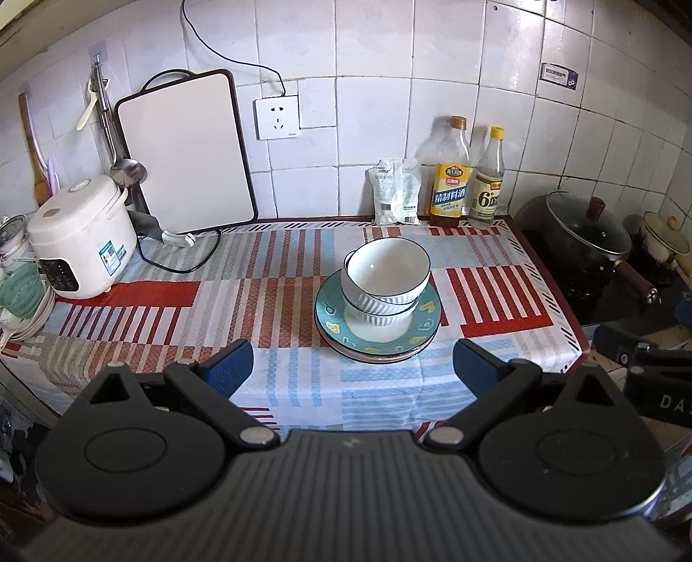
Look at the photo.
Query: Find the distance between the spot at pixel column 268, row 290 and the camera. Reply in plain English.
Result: From where the picture was taken, the spot at pixel column 268, row 290 is about 22.5 in away.
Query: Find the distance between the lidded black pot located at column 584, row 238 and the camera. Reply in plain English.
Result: From where the picture was taken, the lidded black pot located at column 584, row 238 is about 21.4 in away.
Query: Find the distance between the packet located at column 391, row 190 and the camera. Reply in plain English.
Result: From where the picture was taken, the packet located at column 391, row 190 is about 27.2 in away.
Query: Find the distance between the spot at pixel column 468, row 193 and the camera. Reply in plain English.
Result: From where the picture was taken, the spot at pixel column 468, row 193 is about 28.8 in away.
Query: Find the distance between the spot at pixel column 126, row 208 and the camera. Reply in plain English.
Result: From where the picture was taken, the spot at pixel column 126, row 208 is about 24.3 in away.
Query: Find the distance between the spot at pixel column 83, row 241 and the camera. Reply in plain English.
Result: From where the picture was taken, the spot at pixel column 83, row 241 is about 18.4 in away.
